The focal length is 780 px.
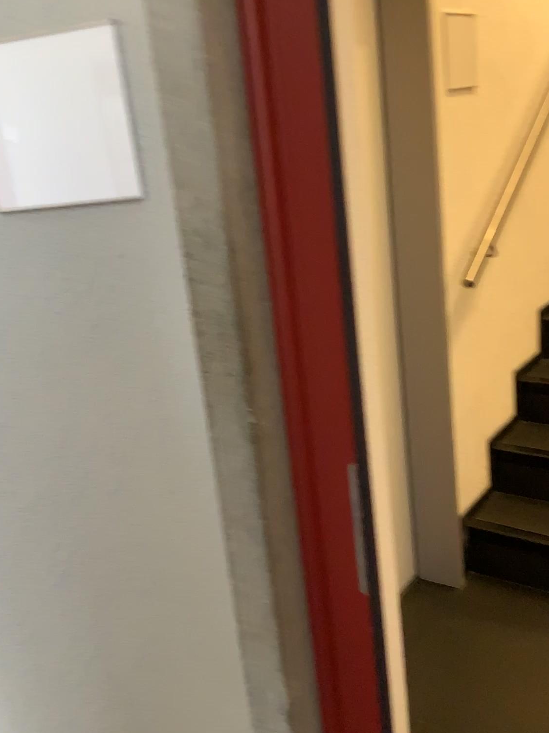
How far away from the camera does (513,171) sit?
2.97 meters

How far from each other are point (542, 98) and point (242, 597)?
2.56 metres

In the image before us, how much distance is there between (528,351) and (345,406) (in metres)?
2.18

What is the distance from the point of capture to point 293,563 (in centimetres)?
116

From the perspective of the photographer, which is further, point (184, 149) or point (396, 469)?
point (396, 469)

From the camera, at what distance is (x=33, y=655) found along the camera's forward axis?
130 centimetres

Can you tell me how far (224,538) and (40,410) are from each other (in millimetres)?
325

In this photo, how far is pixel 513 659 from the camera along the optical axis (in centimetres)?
229

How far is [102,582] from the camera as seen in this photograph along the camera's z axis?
3.97 feet

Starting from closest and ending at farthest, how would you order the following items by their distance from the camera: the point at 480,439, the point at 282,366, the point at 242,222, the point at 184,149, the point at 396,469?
1. the point at 184,149
2. the point at 242,222
3. the point at 282,366
4. the point at 396,469
5. the point at 480,439

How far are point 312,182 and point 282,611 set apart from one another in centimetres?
61

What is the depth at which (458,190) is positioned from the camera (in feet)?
8.10

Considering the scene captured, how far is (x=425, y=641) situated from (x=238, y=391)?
166cm

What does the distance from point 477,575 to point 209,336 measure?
2004 millimetres

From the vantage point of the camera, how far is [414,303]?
2412mm

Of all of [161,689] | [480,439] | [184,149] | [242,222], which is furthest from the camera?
[480,439]

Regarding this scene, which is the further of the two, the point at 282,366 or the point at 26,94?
the point at 282,366

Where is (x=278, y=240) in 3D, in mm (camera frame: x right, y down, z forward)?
(6, -167, 1038)

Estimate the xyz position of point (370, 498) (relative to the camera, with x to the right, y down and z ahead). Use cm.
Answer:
(14, 20, 119)

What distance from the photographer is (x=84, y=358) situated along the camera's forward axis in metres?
1.09

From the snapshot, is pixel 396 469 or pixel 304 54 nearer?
pixel 304 54

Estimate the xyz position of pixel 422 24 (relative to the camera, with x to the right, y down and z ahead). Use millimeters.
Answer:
(408, -943, 2137)

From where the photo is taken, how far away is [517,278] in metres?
3.01
